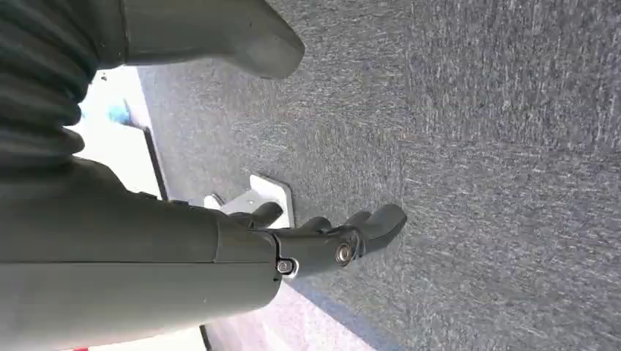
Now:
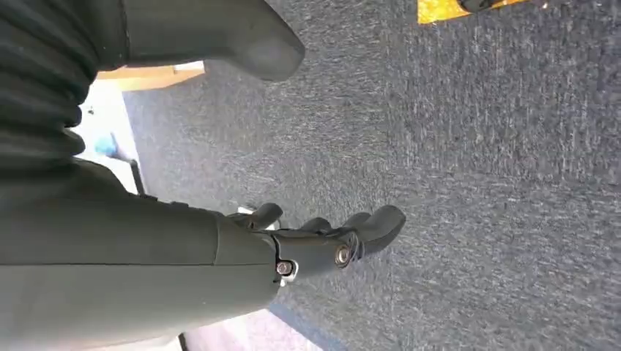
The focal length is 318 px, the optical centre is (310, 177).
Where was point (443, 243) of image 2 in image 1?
[459, 215]
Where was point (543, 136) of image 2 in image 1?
[578, 102]
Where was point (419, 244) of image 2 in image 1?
[434, 215]
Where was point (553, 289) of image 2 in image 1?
[573, 264]
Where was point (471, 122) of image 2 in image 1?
[499, 87]
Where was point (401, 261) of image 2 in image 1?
[414, 232]
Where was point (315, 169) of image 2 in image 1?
[329, 137]
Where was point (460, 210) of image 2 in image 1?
[480, 180]
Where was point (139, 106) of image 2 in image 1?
[151, 71]
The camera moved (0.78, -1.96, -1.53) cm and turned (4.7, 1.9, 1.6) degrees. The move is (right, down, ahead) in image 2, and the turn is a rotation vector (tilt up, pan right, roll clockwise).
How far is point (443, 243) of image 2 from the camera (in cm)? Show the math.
Match in image 1: (459, 215)
Lens distortion: small
With the camera's turn undone = (459, 215) rotated by (-4.7, -1.9, -1.6) degrees = (449, 237)
Disparity in x = 449 - 443 = 6 px, too small to triangulate
Depth by eye ≈ 74.6 cm
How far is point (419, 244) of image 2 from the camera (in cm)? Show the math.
Match in image 1: (434, 215)
Lens distortion: small
With the camera's turn undone = (434, 215) rotated by (-4.7, -1.9, -1.6) degrees = (425, 238)
Disparity in x = 425 - 419 = 6 px, too small to triangulate
Depth by eye ≈ 79.4 cm
